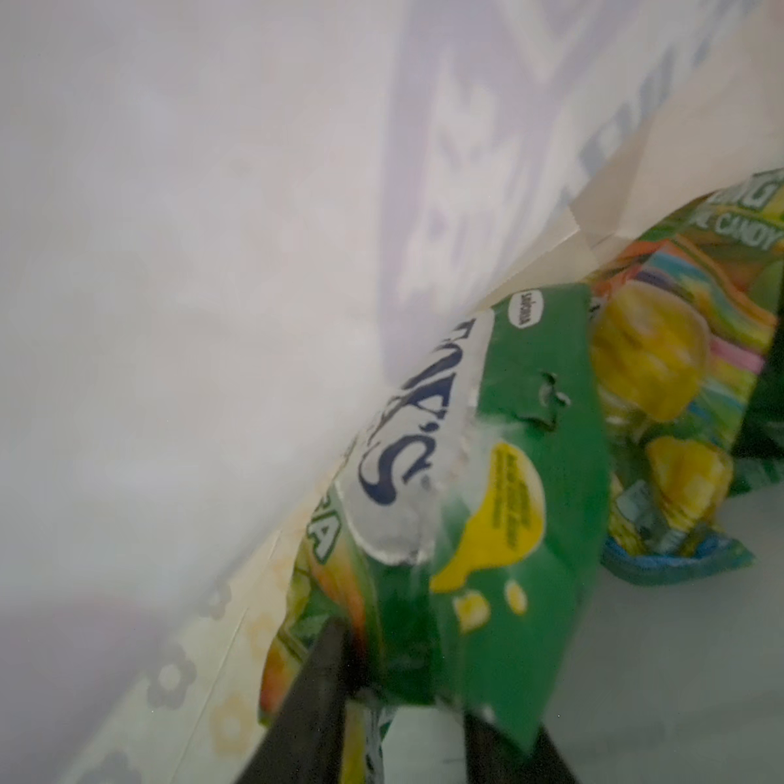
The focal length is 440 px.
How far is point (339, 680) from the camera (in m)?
0.08
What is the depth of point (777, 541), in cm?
12.4
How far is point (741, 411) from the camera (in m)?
0.12
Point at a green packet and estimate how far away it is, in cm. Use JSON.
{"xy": [449, 548], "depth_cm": 7.9}
